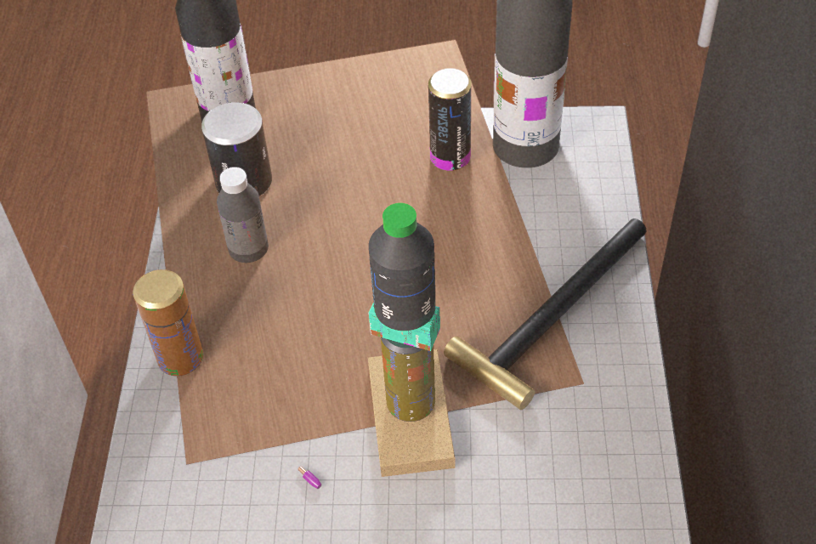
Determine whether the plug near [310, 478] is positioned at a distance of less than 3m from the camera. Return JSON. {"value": true}
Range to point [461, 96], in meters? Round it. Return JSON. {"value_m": 1.4}
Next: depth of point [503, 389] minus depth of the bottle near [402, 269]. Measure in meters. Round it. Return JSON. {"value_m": 0.2}
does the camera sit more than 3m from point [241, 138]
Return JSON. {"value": false}
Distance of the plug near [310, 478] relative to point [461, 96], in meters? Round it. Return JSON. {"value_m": 0.5}
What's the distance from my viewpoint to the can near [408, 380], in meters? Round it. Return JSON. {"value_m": 1.2}
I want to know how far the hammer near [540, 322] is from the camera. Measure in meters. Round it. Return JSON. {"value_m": 1.3}
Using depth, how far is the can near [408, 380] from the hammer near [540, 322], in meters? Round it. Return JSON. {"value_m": 0.2}
